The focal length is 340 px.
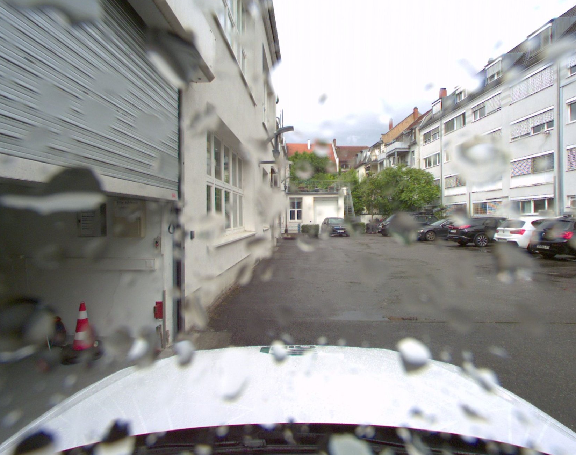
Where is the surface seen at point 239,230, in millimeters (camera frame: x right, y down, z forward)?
(-1374, 84, 9541)

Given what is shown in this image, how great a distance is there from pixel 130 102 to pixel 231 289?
443cm

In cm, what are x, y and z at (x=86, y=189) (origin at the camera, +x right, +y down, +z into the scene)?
(-136, -25, 226)

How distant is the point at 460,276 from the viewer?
8345 millimetres

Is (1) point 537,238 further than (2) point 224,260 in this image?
Yes

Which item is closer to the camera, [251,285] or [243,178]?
[251,285]

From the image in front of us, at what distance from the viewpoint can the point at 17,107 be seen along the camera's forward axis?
168cm

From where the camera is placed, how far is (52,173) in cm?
195

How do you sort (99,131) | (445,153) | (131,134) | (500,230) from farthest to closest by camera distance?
(445,153)
(500,230)
(131,134)
(99,131)

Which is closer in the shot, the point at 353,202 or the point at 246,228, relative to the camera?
the point at 246,228

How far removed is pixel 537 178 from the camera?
2555cm

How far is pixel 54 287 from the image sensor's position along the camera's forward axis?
13.3 feet

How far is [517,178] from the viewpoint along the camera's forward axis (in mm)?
27589

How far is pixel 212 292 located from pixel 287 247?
36.0ft

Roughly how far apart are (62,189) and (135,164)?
929 mm

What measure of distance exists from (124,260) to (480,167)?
1380 inches

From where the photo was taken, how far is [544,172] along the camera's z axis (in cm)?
2489

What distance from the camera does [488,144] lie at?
101ft

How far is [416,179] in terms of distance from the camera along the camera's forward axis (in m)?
38.9

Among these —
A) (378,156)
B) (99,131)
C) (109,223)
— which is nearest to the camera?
(99,131)

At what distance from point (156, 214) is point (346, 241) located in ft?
56.2

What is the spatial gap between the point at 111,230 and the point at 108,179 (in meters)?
1.73

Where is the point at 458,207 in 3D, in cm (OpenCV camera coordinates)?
(1800, -215, 3626)
